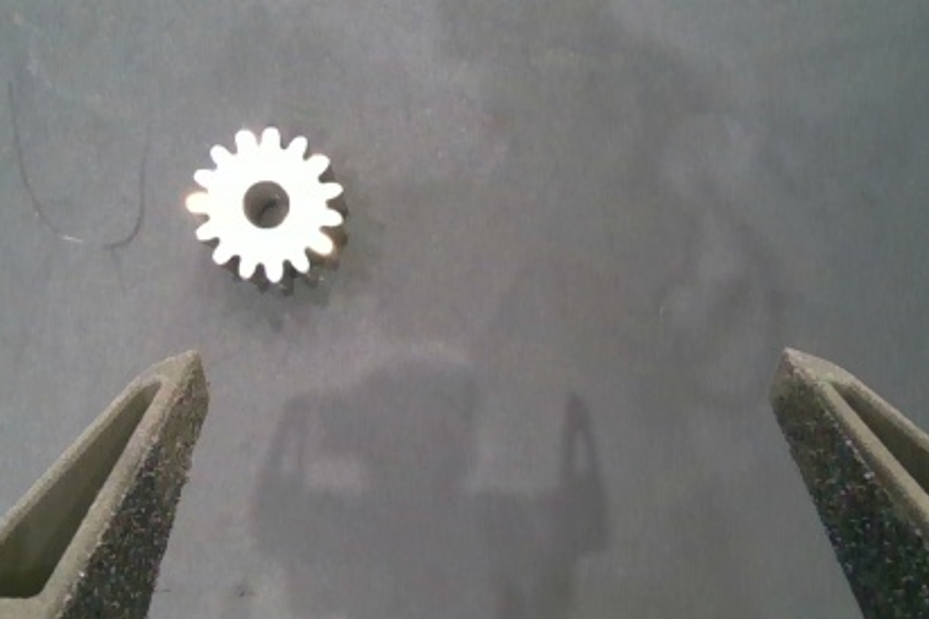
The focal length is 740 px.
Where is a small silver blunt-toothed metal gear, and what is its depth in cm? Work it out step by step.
Position in the image: (263, 199)
Opposite edges: (235, 150), (306, 271)
Size in the image = √((306 - 235)² + (271 - 150)²) = 140 px
Actual size ≈ 4.5 cm
Distance = focal length · actual size / size in the image = 740 · 4.5 / 140 = 23.8 cm
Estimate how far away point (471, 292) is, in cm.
27.3
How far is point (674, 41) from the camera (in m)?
0.271
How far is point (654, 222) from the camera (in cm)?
27.4
